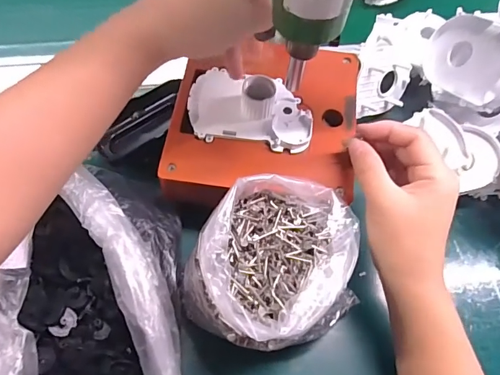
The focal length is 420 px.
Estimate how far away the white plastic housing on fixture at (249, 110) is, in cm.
33.5
